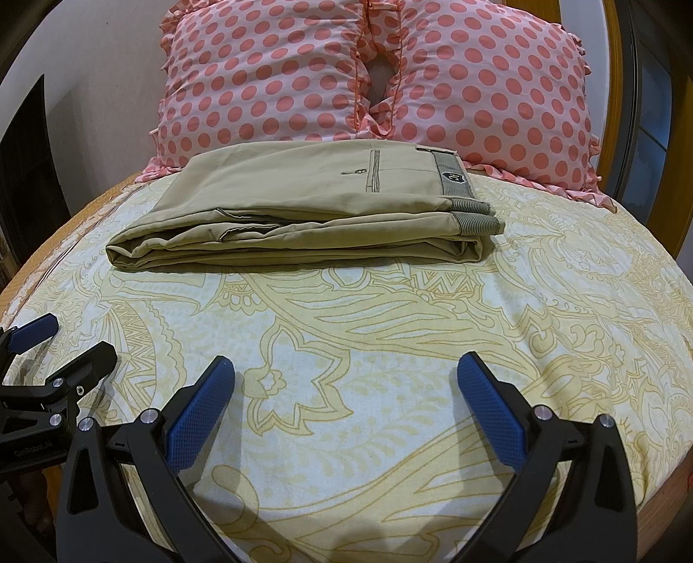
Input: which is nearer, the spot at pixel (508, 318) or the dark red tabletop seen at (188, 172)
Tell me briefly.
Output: I can't answer that: there isn't a dark red tabletop in the photo.
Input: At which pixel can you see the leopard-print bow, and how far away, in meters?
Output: I don't see any leopard-print bow in this image.
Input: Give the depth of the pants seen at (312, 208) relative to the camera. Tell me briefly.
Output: From the viewpoint of this photo, the pants seen at (312, 208) is 0.165 m away.
